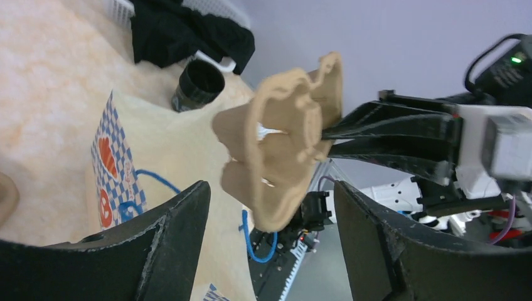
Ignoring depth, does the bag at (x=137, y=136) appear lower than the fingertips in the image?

no

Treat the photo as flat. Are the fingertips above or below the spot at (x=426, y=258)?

above

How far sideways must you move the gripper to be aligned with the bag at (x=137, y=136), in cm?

14.4 centimeters left

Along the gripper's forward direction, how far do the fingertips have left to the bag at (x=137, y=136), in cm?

11.8 centimeters

